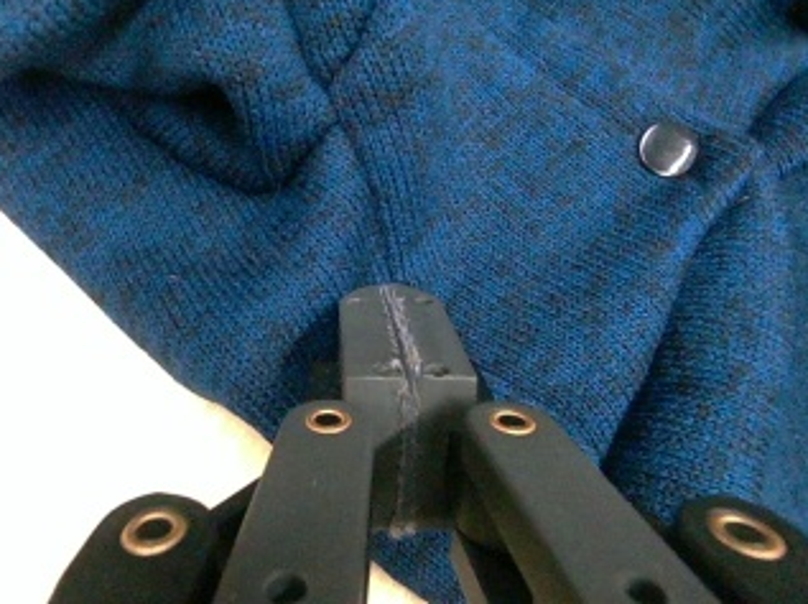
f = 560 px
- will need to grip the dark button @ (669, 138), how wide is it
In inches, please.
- approx. 0.5 in
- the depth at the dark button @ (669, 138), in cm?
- approx. 13.9 cm
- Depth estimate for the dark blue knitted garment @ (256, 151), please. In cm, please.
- approx. 12.2 cm
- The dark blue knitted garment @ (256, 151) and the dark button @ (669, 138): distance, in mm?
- approx. 104 mm
